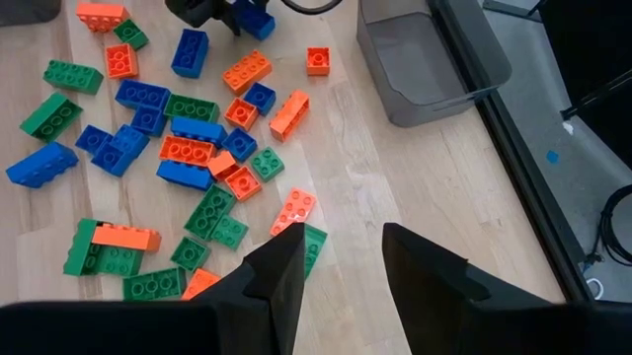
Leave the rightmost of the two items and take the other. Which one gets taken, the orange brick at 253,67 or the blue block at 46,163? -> the blue block
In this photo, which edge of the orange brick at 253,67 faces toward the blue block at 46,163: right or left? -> left
